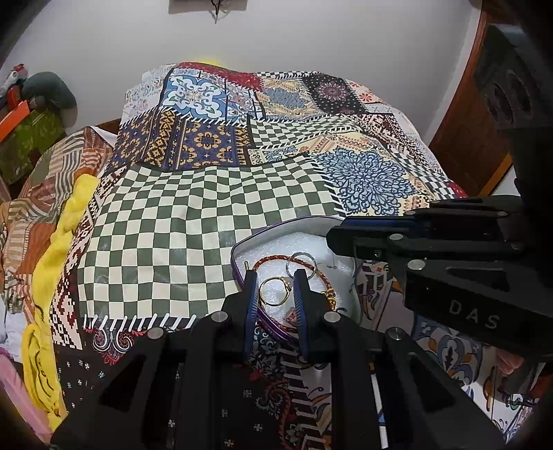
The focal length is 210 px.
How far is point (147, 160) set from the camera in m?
0.227

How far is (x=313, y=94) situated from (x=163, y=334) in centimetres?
65.8

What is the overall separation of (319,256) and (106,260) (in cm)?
17.9

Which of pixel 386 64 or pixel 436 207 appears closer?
pixel 436 207

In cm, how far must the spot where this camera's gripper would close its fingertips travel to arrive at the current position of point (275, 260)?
2.6

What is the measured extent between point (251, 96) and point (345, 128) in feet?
0.825

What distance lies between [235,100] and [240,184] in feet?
0.861

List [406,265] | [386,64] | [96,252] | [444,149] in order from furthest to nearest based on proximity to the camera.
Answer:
[444,149] > [386,64] > [96,252] > [406,265]

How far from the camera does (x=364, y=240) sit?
11.0 cm

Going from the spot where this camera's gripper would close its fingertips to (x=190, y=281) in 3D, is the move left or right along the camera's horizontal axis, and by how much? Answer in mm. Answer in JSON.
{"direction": "left", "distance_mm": 69}

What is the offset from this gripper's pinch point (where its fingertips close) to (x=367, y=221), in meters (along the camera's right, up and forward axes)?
(0.060, 0.036, 0.000)

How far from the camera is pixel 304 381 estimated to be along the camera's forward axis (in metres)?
0.114

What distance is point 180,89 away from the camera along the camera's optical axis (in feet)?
1.014

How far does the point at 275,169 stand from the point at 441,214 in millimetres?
202

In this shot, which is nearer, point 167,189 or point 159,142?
point 167,189

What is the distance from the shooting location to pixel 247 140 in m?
0.327

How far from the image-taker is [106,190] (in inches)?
8.62

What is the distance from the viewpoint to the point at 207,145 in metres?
0.293

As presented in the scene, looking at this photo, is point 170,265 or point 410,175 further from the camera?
point 410,175

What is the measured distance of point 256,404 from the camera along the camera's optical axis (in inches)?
3.96

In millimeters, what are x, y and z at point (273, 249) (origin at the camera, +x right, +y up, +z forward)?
(-3, -20, 160)

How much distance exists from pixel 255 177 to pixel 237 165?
0.156ft

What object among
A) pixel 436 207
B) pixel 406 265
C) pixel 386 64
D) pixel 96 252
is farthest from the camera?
pixel 386 64

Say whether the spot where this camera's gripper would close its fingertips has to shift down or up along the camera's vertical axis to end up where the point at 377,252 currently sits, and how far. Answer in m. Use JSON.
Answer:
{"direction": "up", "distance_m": 0.020}

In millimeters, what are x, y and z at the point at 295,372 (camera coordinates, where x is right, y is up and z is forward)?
(13, -104, 121)

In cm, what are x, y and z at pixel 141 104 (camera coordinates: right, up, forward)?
(-26.1, 22.7, 29.9)

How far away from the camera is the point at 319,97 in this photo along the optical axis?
1.762ft
